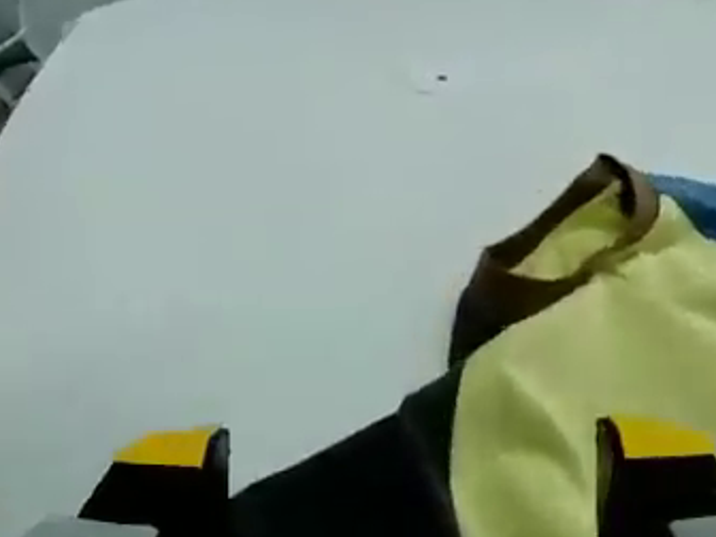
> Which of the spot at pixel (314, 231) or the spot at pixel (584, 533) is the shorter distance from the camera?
The spot at pixel (584, 533)
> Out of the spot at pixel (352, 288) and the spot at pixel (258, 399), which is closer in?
The spot at pixel (258, 399)
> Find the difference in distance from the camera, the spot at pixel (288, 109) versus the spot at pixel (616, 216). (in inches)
5.5 in
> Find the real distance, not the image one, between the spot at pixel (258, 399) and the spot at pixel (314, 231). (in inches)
4.3 in
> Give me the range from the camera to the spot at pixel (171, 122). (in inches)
14.3 in
